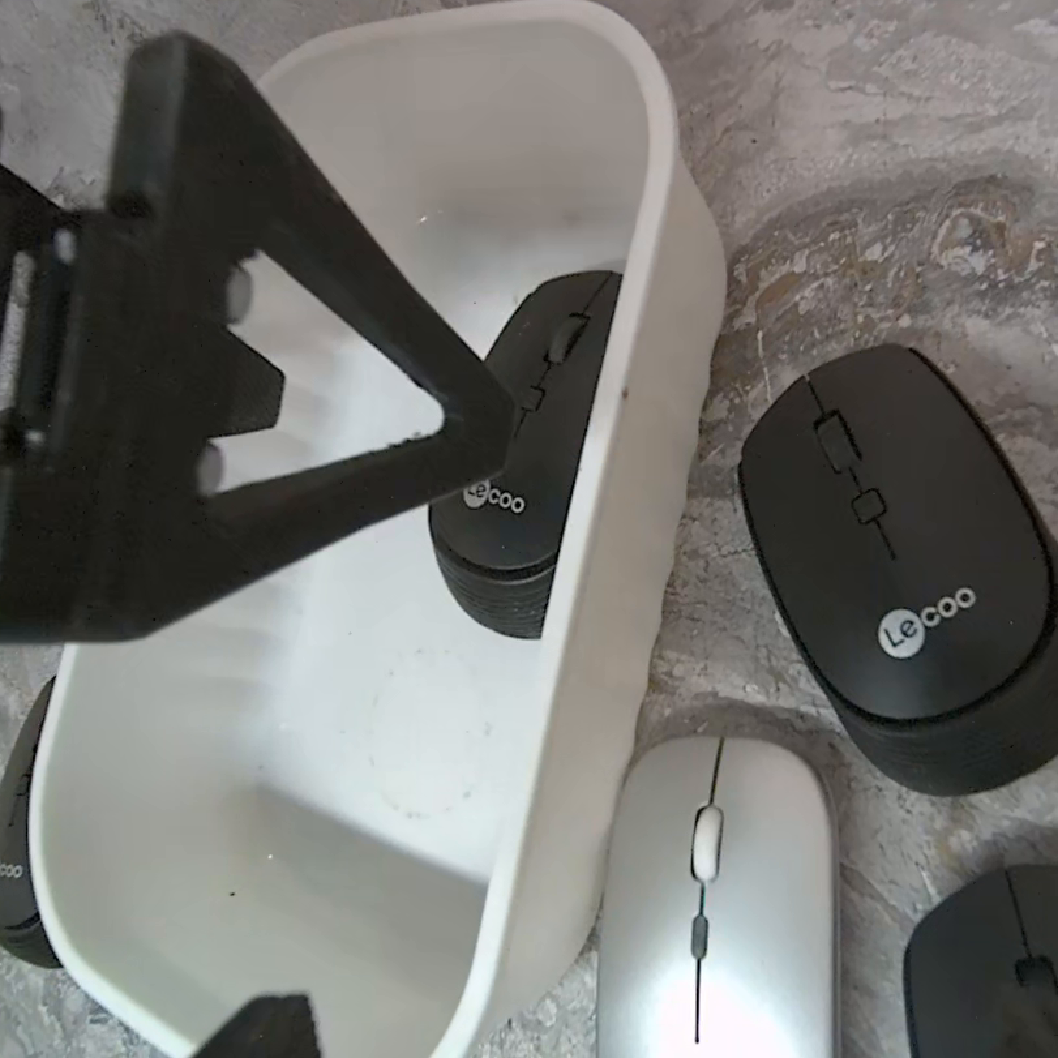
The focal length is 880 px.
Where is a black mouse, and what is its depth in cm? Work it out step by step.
Location: (938, 613)
Opposite edges: (805, 376), (1028, 771)
Size in the image = √((1028 - 805)² + (771 - 376)²) = 454 px
True size ≈ 9.8 cm
Distance = focal length · true size / size in the image = 880 · 9.8 / 454 = 19.0 cm
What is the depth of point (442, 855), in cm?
25.3
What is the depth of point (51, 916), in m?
0.230
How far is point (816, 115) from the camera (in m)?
0.248
